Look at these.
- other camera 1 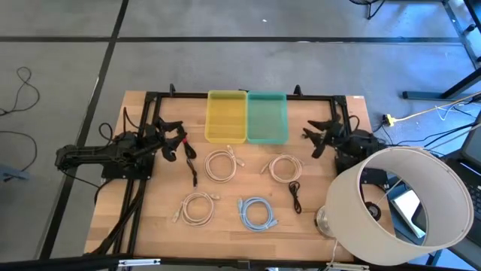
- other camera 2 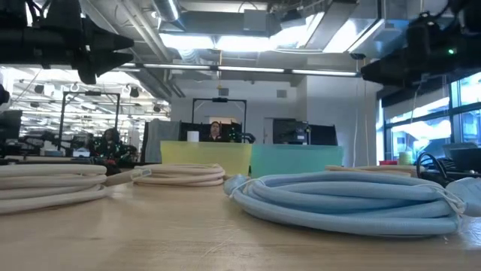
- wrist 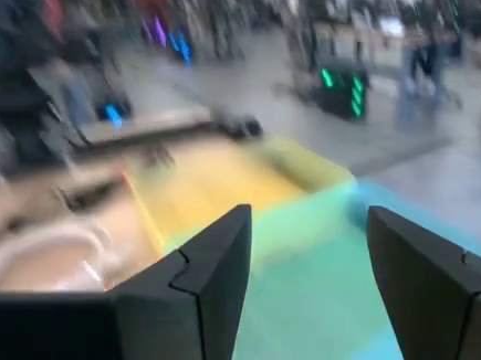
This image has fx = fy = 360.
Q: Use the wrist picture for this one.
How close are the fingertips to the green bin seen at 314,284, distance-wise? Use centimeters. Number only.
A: 28.2
